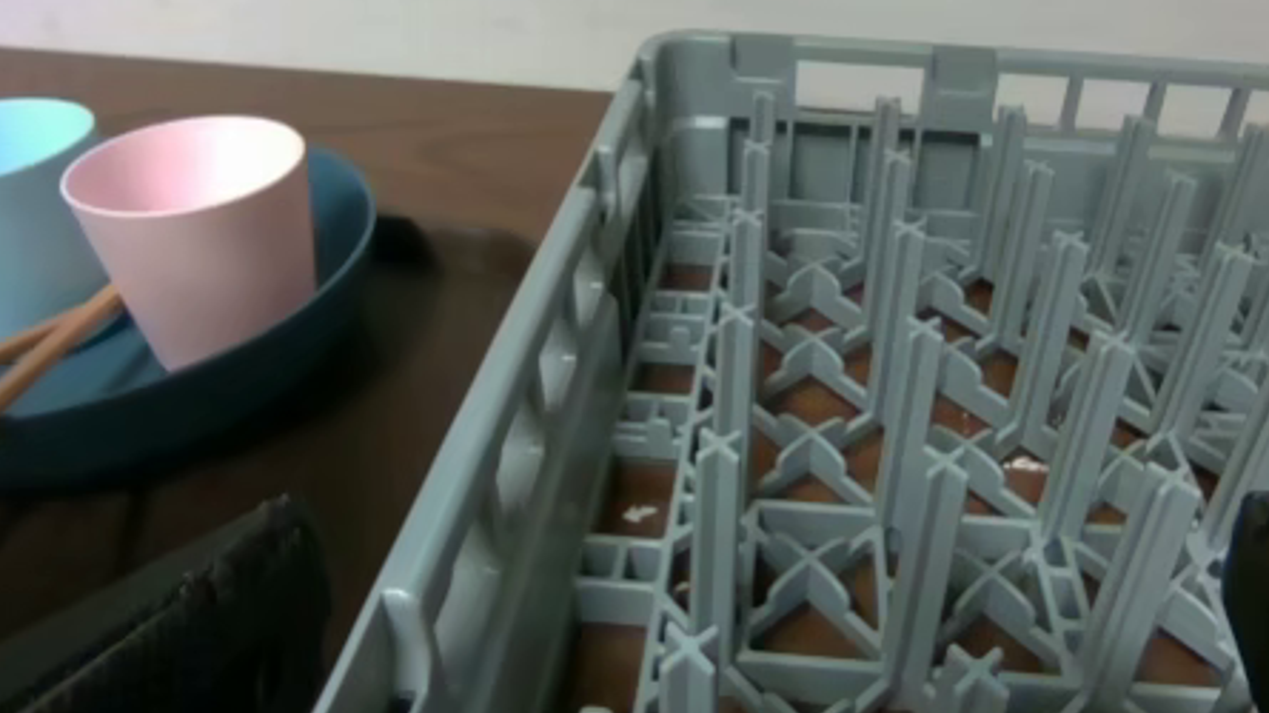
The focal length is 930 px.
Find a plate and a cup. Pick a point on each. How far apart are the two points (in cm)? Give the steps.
Plate: at (109, 414), depth: about 28.3 cm
Cup: at (209, 172), depth: about 35.1 cm
Offset across the image: about 8.0 cm
Depth offset = 35.1 - 28.3 = 6.8 cm
Straight-line distance = sqrt(offset across the image^2 + depth offset^2) = sqrt(8.0^2 + 6.8^2) = 10.5 cm
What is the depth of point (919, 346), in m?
0.262
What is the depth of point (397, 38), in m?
0.625
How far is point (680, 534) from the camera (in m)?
0.280
